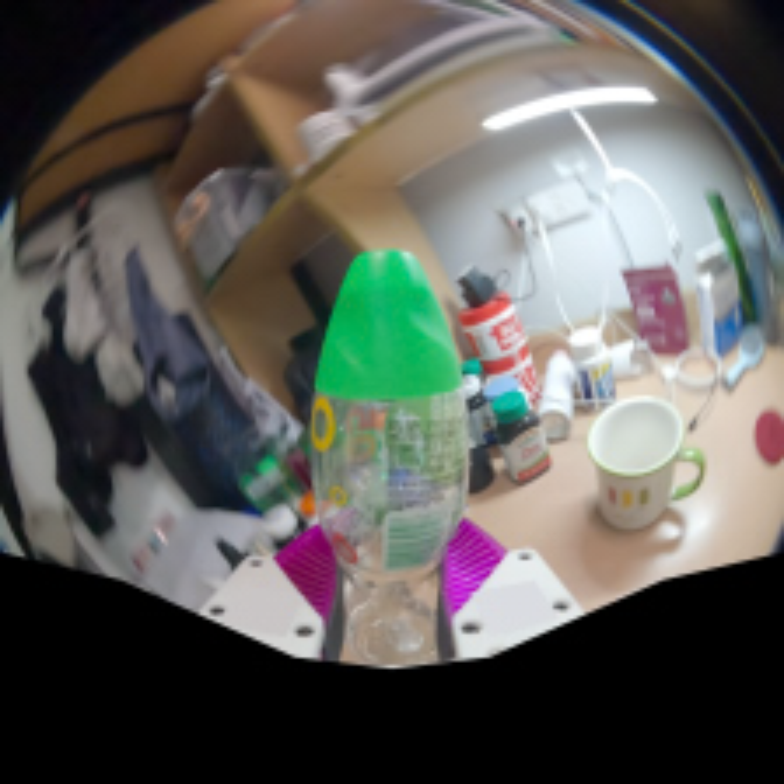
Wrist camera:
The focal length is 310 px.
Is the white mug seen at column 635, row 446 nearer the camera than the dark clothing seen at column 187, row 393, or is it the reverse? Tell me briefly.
The nearer one is the white mug.
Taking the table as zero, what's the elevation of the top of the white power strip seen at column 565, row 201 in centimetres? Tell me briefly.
Its top is 32.8 centimeters up.
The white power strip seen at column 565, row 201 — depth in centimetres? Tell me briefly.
I'd say 44.6 centimeters.
